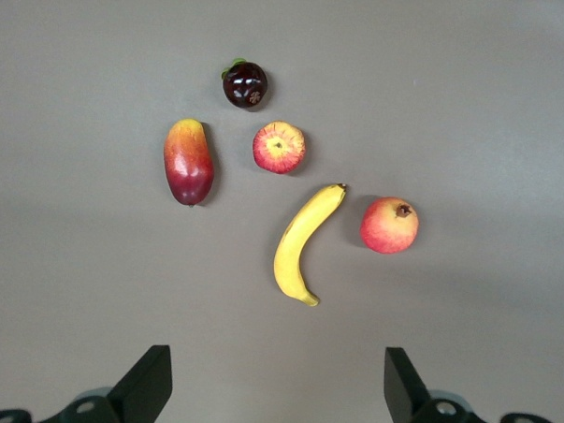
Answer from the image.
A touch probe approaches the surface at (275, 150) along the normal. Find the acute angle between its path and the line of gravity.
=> 3°
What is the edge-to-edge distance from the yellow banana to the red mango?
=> 0.12 m
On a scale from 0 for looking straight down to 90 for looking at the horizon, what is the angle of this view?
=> 10°
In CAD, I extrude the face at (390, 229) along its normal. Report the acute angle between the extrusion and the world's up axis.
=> 5°
